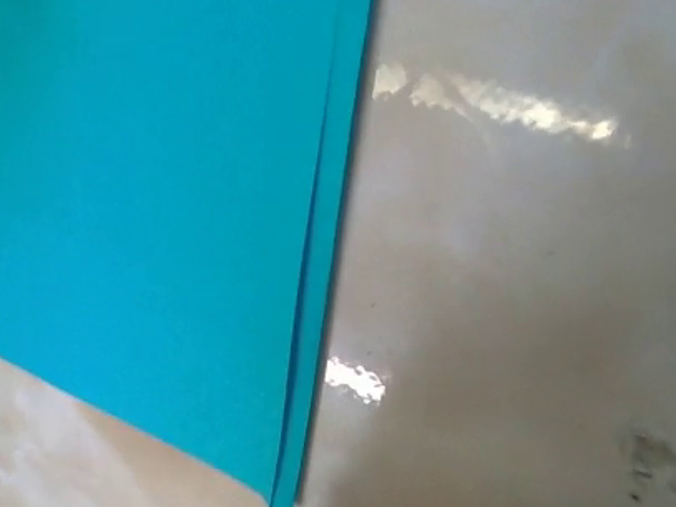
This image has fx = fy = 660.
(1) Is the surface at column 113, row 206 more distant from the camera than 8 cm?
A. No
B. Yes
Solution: B
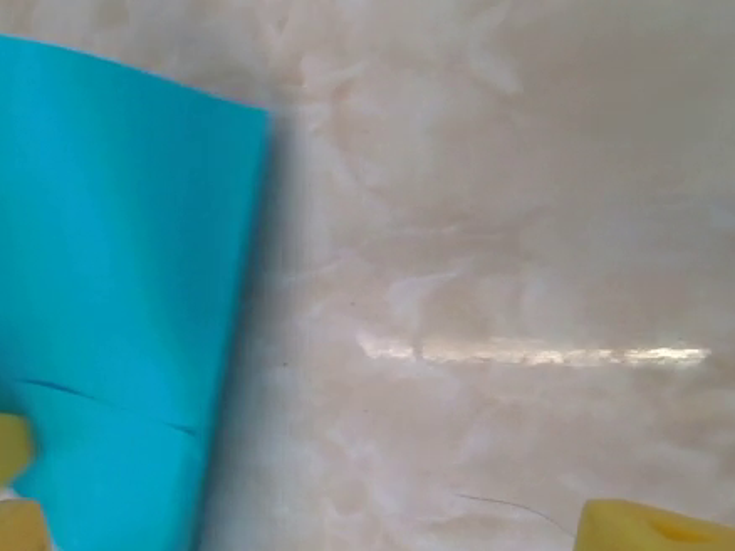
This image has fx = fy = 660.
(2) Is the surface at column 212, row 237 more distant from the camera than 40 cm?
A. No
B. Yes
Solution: A
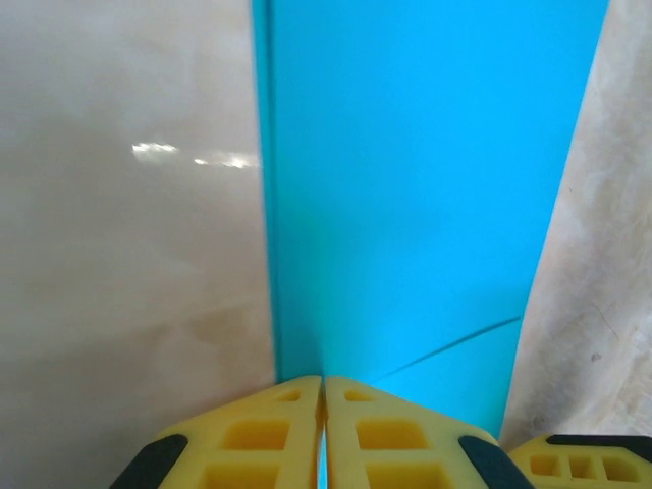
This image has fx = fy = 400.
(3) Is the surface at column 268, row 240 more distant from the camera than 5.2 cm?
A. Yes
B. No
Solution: A
